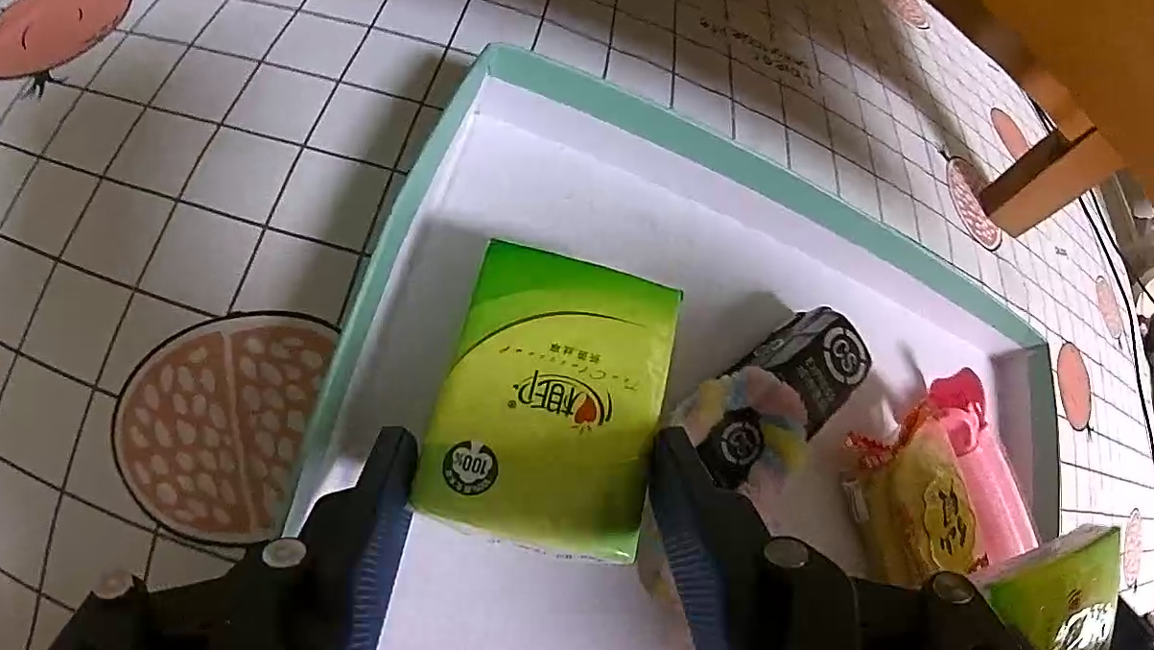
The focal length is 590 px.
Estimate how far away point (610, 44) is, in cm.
22.5
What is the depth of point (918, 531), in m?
0.150
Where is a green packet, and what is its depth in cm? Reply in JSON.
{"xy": [543, 426], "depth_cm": 11.5}
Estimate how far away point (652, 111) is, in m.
0.175
